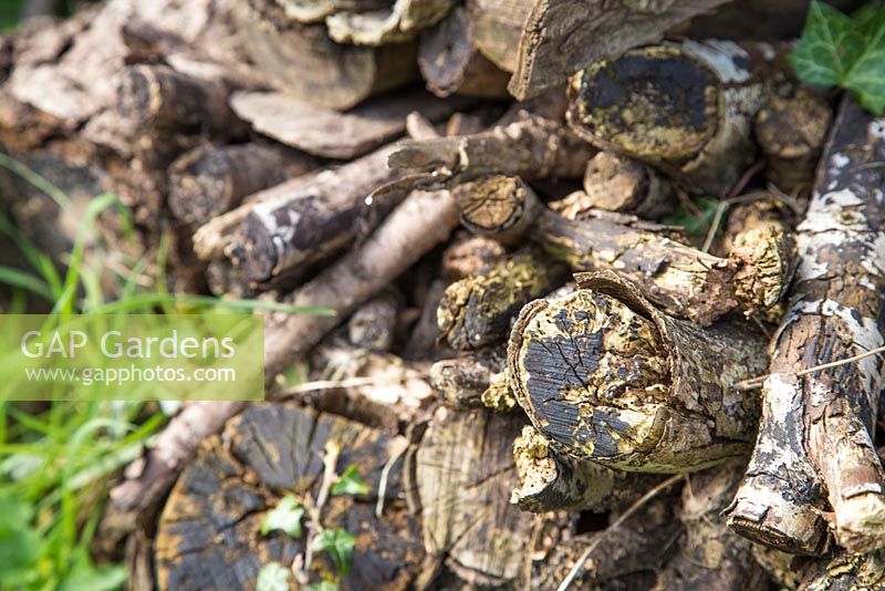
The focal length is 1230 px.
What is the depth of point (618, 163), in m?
0.680
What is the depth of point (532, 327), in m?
0.573
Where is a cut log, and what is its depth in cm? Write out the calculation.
Pixel: (634, 379)
Edge pixels: (510, 345), (758, 414)
Size in the image = sqrt((758 - 510)^2 + (414 - 345)^2) = 257 px
Real size: about 11.8 cm
Depth = focal length * real size / size in the image = 1230 * 11.8 / 257 = 56.5 cm
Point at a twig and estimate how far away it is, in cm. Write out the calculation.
Pixel: (318, 511)
Edge pixels: (299, 582), (335, 443)
Size in the image = sqrt((335 - 299)^2 + (582 - 443)^2) = 144 px
Real size: about 8.2 cm
Depth = focal length * real size / size in the image = 1230 * 8.2 / 144 = 70.0 cm
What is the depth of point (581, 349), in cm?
56.5
